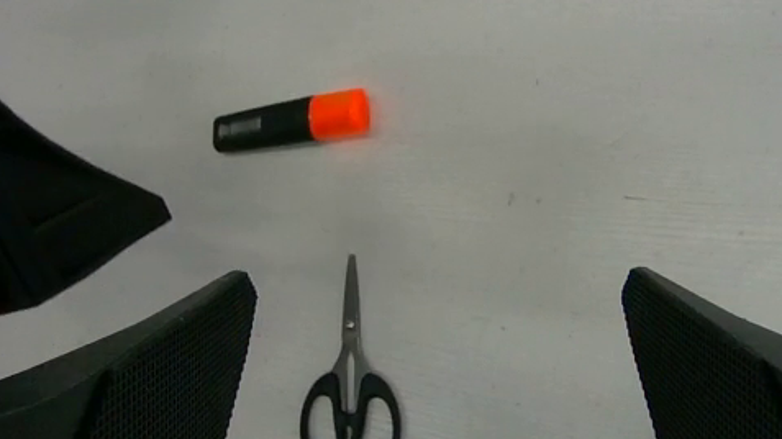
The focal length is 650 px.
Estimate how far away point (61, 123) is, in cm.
46.6
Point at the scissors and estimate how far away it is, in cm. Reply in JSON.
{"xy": [371, 387], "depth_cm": 34.8}
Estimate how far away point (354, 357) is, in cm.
35.6
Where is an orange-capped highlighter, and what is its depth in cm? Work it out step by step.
Location: (323, 117)
Edges: (287, 102), (294, 144)
Size in pixels = sqrt((294 - 287)^2 + (144 - 102)^2) = 43 px
True size: about 2.5 cm
Distance from the camera = focal length * true size / size in pixels = 650 * 2.5 / 43 = 37.8 cm
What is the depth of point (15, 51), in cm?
49.7
